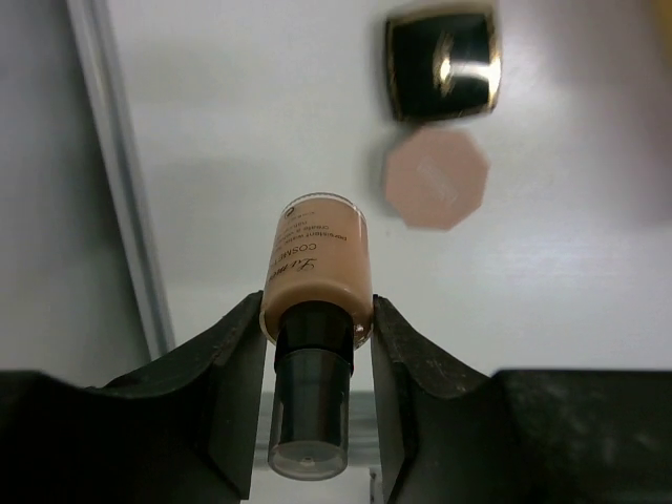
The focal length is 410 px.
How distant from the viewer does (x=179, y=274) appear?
312mm

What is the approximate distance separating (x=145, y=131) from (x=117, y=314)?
17.3 cm

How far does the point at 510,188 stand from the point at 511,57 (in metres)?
0.084

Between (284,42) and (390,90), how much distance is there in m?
0.072

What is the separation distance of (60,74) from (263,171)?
0.154 meters

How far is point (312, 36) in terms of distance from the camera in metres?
0.250

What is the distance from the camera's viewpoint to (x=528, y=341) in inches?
13.14

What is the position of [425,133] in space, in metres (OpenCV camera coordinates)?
(0.052, -0.072, 0.248)

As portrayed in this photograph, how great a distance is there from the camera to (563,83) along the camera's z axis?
26.0 cm

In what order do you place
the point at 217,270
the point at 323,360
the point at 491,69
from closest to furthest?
the point at 323,360 < the point at 491,69 < the point at 217,270

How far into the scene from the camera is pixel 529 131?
0.271 metres

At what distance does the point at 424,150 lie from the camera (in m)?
0.251

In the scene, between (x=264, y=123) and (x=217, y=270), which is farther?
(x=217, y=270)

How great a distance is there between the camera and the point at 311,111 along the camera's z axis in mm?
267

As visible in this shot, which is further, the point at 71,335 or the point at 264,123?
the point at 71,335

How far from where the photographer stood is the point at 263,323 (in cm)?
12.8

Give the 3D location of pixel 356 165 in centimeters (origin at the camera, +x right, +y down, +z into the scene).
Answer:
(1.1, -5.9, 28.0)

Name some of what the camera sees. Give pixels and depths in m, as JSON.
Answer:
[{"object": "brownish tube", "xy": [317, 264], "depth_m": 0.132}, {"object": "case", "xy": [441, 63], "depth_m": 0.239}, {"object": "puff", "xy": [436, 176], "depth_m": 0.257}, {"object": "metal rail", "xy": [117, 179], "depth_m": 0.295}]
